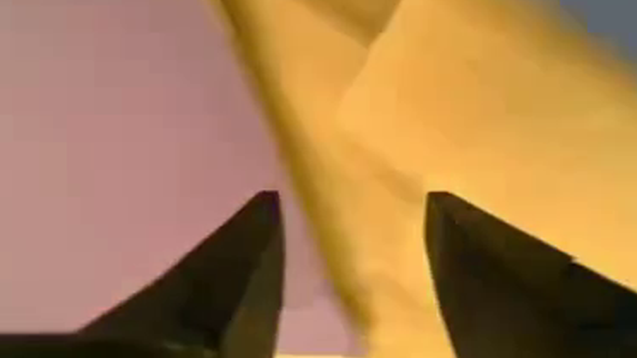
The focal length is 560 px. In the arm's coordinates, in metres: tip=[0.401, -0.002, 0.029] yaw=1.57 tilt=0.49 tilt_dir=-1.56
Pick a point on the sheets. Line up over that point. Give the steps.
Sheets: at (353, 216)
Where the gripper would land: (417, 159)
Gap right in the picture ≈ -0.017 m
Gap up in the picture ≈ -0.020 m
Picture right, in the arm's axes = (cos(yaw), sin(yaw)) = (cos(1.57), sin(1.57)) = (0.001, 1.000)
Picture up, in the arm's axes = (-sin(yaw), cos(yaw)) = (-1.000, 0.001)
Move = gap right × picture right + gap up × picture up = -0.017 × (0.001, 1.000) + (-0.020) × (-1.000, 0.001) = (0.020, -0.017) m
New position = tip + move = (0.401, -0.002) + (0.020, -0.017) = (0.421, -0.019) m
Length of the move = √(0.020² + (-0.017)²) = 0.026 m
Lined up before the move (within 0.02 m)? 0.026 ≥ 0.02, so no
